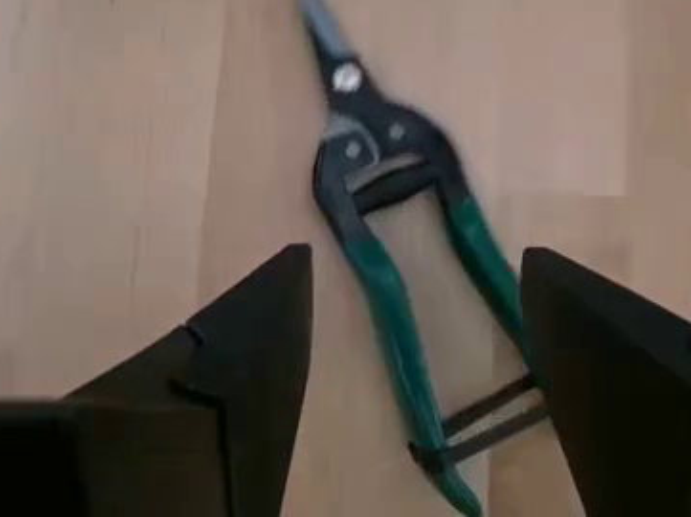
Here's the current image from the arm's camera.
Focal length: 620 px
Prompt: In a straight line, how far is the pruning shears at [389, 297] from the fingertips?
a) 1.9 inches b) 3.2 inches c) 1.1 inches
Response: b)

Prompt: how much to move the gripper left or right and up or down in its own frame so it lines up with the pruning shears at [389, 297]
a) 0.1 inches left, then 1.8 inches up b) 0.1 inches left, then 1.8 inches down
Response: b)

